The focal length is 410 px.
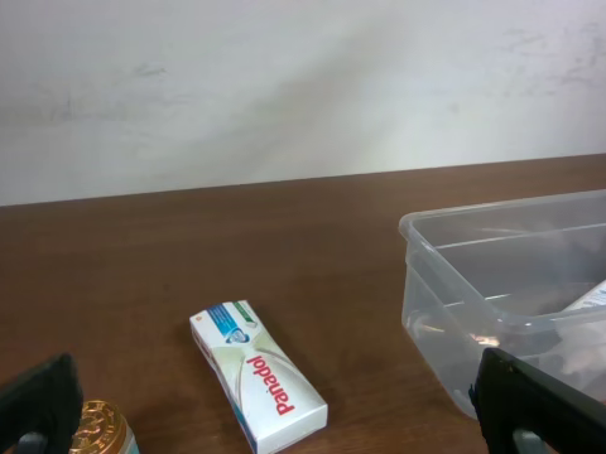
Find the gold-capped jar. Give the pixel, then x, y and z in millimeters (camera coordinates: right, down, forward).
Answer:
(101, 428), at (-108, 108, 212)

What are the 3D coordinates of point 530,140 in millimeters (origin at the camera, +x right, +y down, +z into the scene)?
(391, -149, 724)

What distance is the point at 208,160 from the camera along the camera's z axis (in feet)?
1.99

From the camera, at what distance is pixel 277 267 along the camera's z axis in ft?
1.44

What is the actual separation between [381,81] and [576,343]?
0.47 m

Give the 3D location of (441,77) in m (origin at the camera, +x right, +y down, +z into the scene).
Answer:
(0.208, -0.226, 0.631)

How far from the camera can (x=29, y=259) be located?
447 mm

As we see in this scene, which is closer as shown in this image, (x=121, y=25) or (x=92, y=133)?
(x=121, y=25)

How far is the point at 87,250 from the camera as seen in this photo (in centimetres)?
46.4

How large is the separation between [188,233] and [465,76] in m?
0.48

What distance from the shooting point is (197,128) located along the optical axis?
1.902 ft

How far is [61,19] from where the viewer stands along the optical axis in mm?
480

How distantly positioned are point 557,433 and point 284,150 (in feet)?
1.91

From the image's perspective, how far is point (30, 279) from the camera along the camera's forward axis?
0.41 m

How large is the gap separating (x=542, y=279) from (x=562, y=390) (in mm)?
372

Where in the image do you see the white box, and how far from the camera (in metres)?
(258, 391), 0.266 metres

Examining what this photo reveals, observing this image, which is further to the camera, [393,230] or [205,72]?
[205,72]

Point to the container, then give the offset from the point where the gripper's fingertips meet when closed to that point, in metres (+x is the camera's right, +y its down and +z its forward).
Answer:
(447, 312), offset (0.104, 0.024, 0.189)

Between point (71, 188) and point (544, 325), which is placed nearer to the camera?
point (544, 325)

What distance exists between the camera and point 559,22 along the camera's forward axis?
63.4 centimetres
